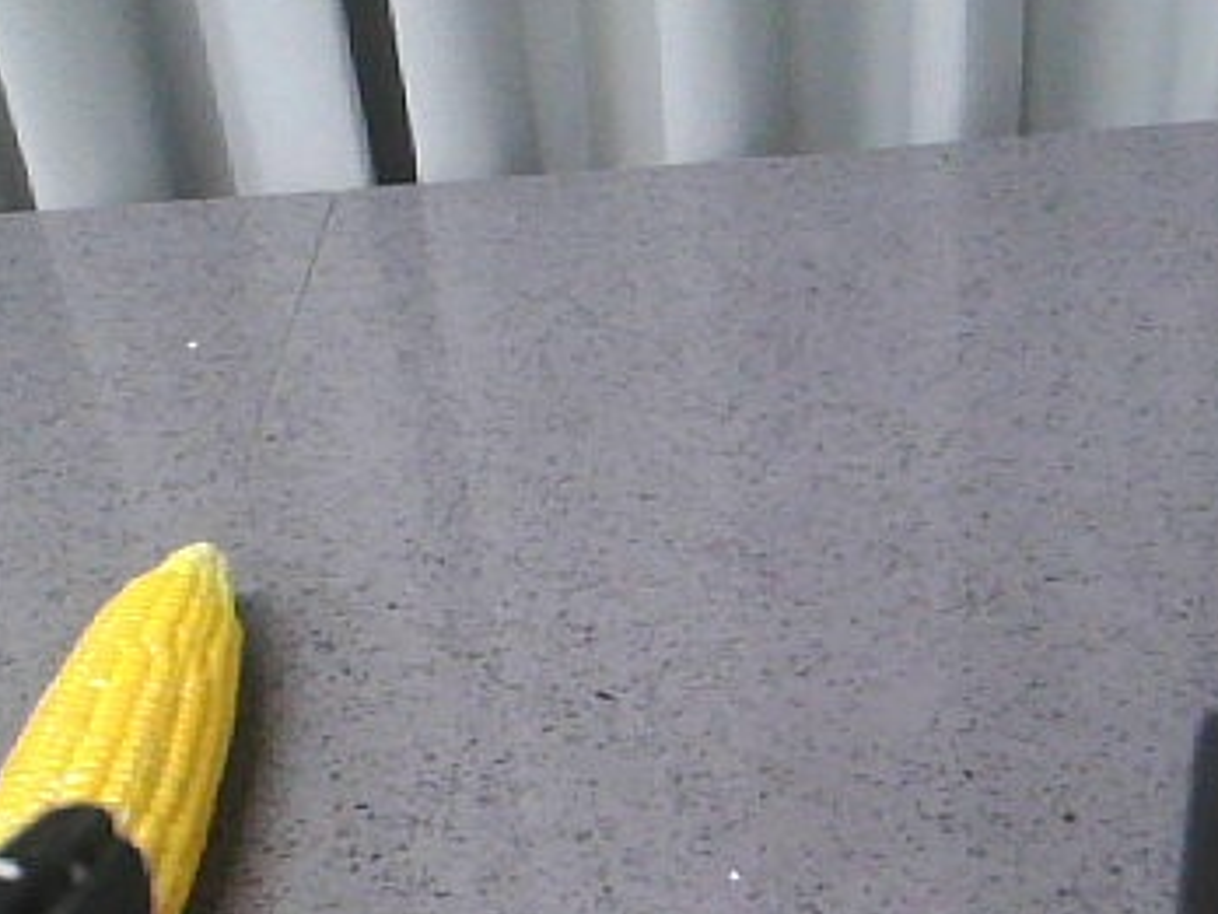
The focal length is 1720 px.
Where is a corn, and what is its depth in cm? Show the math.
Location: (131, 730)
Edges: (42, 693), (219, 769)
Span in pixels = sqrt((219 - 42)**2 + (769 - 693)**2) = 193 px
Actual span ~ 4.7 cm
Depth = focal length * actual span / span in pixels = 1720 * 4.7 / 193 = 41.9 cm
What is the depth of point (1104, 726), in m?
0.446
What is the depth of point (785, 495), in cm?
54.5
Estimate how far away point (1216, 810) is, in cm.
11.0
